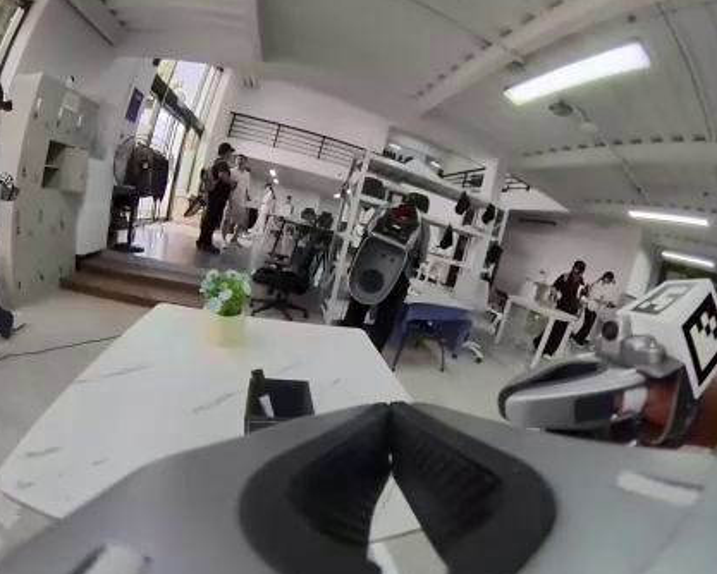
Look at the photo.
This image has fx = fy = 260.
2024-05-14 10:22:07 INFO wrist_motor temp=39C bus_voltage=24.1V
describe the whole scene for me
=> A bright indoor workspace seen through a wide-angle lens, with a gripper's dark fingers at the bottom edge. A pale marbled table holds a small pot of flowers and a black container. Behind it are people, shelving, desks, lockers and a railing on an upper level.
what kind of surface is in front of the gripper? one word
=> Table
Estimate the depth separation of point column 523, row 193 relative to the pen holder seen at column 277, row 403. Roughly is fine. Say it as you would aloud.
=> Fifteen feet
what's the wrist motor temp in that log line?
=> 39 °C
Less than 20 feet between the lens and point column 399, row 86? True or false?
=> True
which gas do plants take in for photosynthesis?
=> Carbon dioxide
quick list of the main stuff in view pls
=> Potted flowers, black container, office chair, shelving, lockers, fan, people
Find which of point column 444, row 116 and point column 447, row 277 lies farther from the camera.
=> Point column 447, row 277
